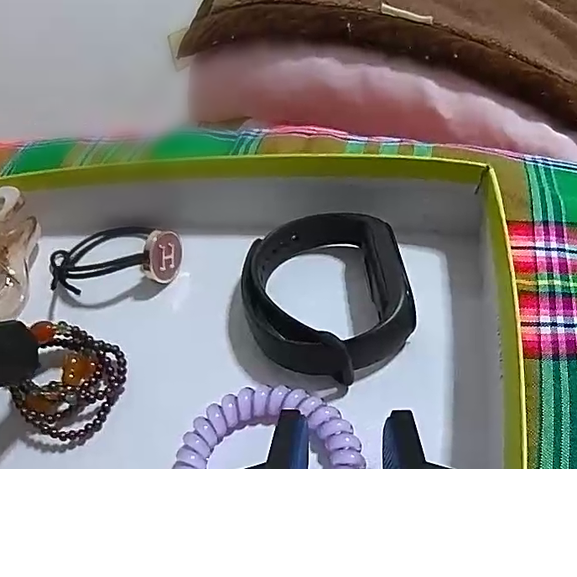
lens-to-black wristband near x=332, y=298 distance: 18 cm
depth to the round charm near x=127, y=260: 19 cm
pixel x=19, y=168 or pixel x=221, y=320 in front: Pixel x=221, y=320
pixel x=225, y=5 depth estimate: 43 cm
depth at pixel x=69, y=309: 20 cm
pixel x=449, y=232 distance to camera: 18 cm
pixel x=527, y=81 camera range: 30 cm
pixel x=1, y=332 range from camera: 13 cm
